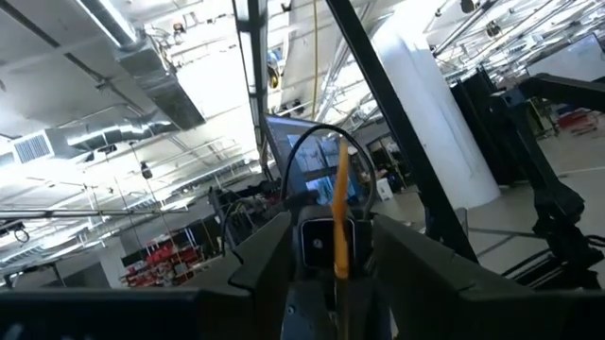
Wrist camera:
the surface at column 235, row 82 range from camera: 3.666 meters.
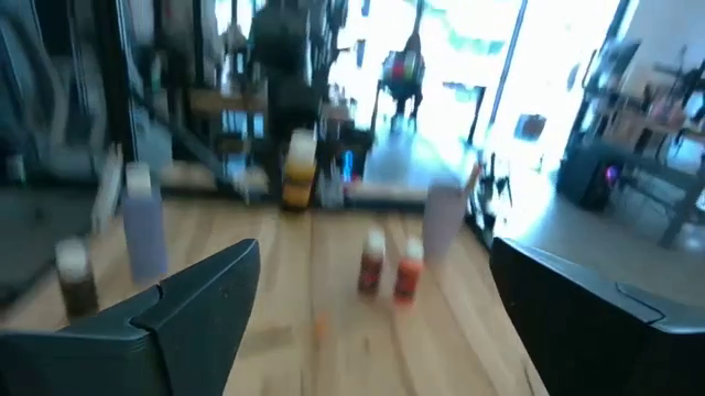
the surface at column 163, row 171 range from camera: 0.856 meters.
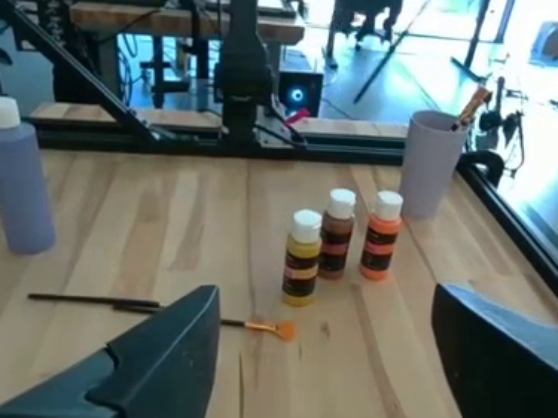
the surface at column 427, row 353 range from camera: 0.451 meters.
